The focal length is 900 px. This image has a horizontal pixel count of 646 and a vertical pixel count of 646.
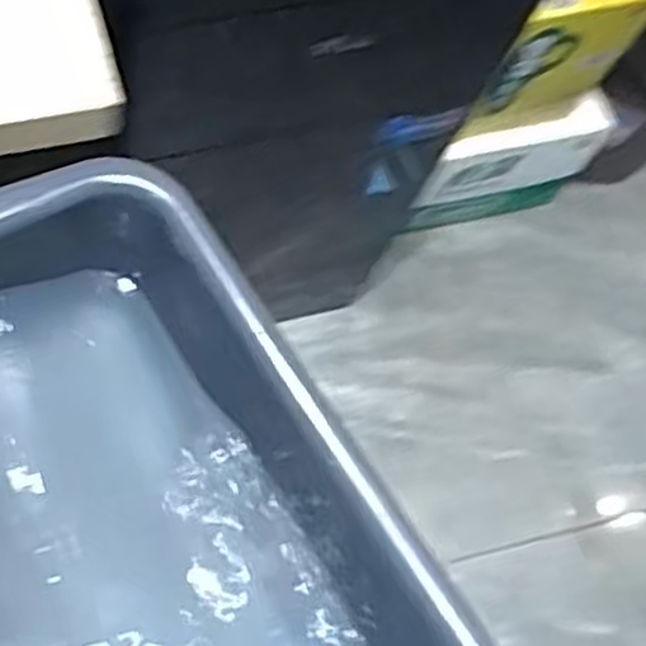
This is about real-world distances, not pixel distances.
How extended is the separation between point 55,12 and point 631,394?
1.17m

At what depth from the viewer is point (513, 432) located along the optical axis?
147.6 centimetres

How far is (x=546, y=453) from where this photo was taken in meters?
1.47

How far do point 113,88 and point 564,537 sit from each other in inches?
41.40

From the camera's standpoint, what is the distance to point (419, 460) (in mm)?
1440

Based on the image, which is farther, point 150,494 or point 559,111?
point 559,111

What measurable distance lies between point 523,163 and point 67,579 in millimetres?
1093

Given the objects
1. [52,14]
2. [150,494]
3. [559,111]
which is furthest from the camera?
[559,111]

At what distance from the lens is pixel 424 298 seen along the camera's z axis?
1.51 metres

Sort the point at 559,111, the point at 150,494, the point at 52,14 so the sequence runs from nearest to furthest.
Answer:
the point at 150,494 < the point at 52,14 < the point at 559,111

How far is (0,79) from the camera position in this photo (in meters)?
0.60

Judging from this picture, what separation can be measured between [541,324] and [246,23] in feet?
3.07

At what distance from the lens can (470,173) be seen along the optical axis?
4.680 ft

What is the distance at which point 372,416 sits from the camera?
1445mm

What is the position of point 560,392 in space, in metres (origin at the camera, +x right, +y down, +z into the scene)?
(0.351, 0.098, 1.511)

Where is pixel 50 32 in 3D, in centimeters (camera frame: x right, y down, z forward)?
(-20.1, -21.6, 62.5)

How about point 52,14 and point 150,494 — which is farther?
point 52,14

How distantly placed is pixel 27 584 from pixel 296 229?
3.251 ft

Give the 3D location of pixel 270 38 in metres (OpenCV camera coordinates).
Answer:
(-0.045, -0.250, 0.772)

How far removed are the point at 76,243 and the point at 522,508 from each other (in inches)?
41.38

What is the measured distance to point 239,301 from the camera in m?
0.49

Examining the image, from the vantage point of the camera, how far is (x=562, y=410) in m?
1.50
